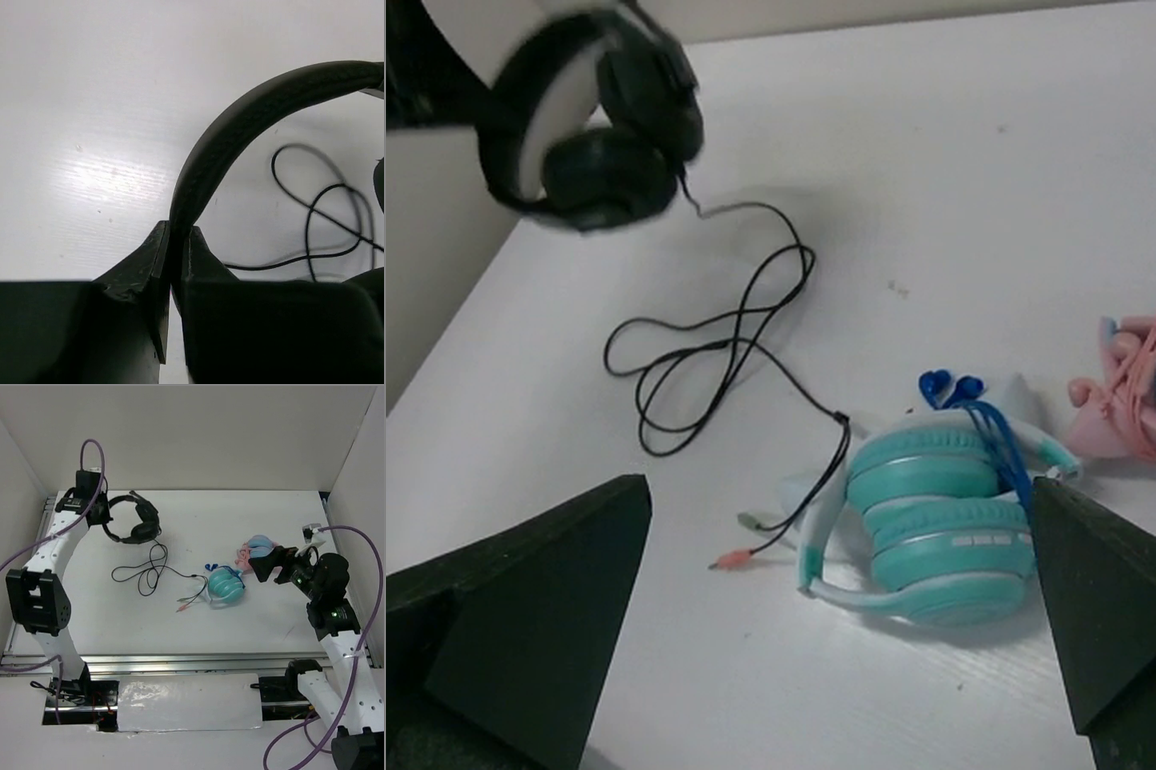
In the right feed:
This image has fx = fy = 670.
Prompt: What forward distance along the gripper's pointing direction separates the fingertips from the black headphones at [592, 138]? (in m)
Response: 0.316

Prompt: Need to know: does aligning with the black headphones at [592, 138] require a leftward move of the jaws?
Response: Yes.

